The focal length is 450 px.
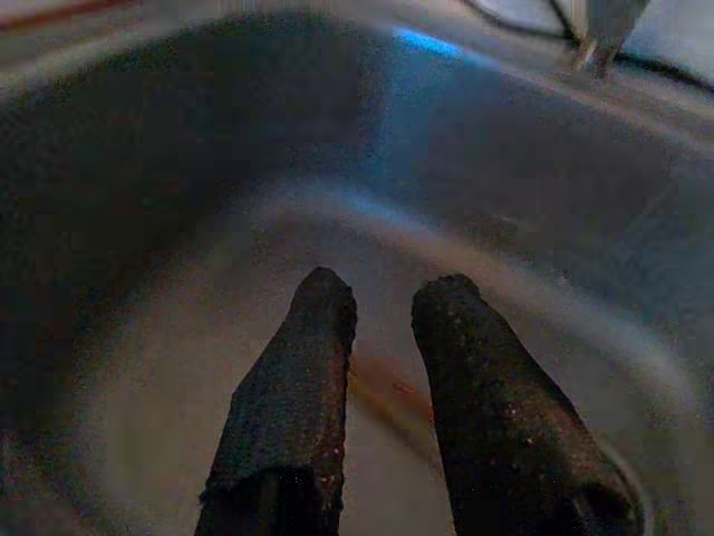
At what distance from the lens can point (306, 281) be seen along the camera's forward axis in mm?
97

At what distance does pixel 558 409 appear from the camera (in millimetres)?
61

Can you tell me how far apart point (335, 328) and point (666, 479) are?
359mm

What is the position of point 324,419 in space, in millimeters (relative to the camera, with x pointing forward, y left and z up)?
(61, 5, -22)

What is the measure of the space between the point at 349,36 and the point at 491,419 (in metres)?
0.32

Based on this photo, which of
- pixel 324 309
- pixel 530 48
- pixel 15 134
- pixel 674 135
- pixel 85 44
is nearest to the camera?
pixel 324 309

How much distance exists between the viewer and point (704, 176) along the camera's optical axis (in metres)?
0.30

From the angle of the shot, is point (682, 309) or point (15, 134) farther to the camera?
point (682, 309)

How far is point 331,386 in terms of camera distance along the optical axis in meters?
0.07

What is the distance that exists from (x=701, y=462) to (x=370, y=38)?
0.39 metres

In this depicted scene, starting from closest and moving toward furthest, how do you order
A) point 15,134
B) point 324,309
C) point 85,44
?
point 324,309, point 15,134, point 85,44

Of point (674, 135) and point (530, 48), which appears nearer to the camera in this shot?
point (674, 135)

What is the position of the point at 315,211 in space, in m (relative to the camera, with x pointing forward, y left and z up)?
(0.390, 0.037, 0.043)

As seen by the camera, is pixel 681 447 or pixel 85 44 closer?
pixel 85 44

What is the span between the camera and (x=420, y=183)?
1.234 feet

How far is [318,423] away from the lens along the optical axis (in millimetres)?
60

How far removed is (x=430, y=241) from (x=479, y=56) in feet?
0.50

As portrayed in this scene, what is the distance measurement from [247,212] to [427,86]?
0.17 meters

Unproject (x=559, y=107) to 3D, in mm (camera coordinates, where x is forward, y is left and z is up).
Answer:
(316, -143, 109)

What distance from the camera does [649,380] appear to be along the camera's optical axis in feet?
1.17

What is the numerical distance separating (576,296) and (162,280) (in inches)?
13.00

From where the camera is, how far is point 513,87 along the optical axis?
318mm

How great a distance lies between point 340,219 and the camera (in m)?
0.40
